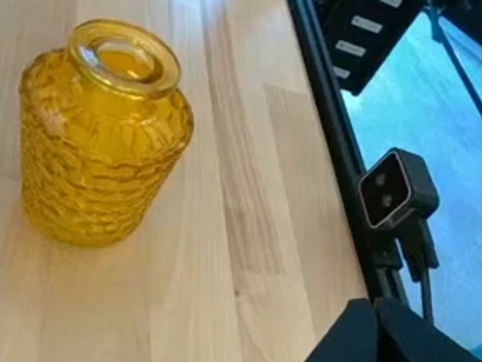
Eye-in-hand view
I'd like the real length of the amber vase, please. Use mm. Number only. 105
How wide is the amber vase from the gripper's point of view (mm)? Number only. 71
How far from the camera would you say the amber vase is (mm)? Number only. 222
